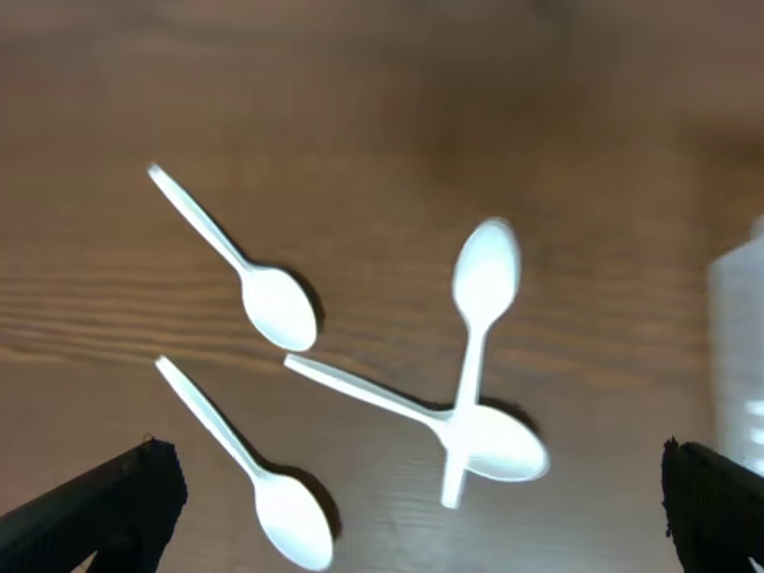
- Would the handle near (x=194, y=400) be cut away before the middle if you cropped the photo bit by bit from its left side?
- Yes.
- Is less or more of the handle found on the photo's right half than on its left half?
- Less.
